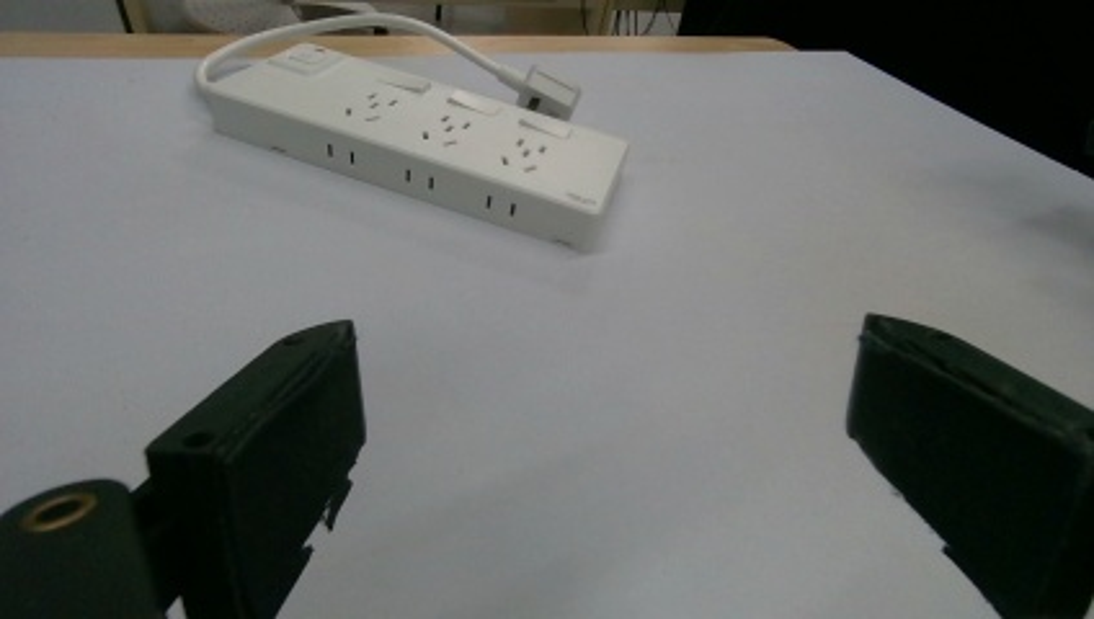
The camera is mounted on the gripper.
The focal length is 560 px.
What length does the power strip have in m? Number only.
0.216
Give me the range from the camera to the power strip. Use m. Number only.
0.285
